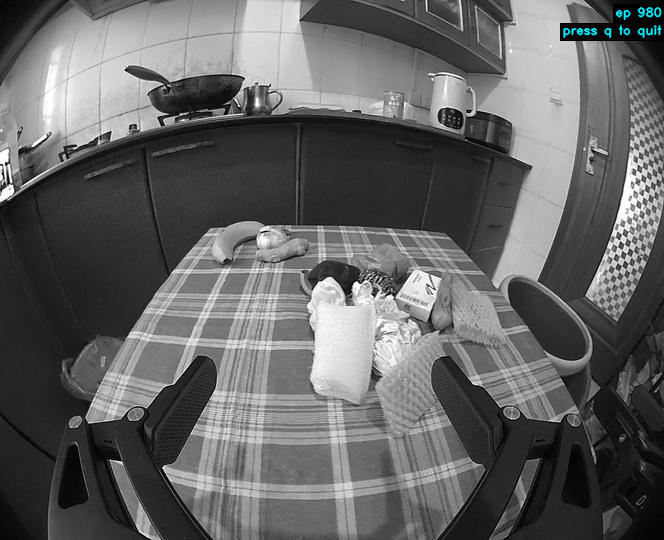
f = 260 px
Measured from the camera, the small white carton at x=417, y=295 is 32 cm away.
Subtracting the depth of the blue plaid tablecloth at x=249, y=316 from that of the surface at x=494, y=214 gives 74 cm.
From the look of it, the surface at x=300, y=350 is 26 cm from the camera.
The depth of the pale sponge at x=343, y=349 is 22 cm.
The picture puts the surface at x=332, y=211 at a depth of 71 cm.
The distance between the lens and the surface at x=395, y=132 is 64 cm.
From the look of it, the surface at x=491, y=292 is 36 cm from the camera.
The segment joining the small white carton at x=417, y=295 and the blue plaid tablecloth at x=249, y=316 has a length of 21 cm.
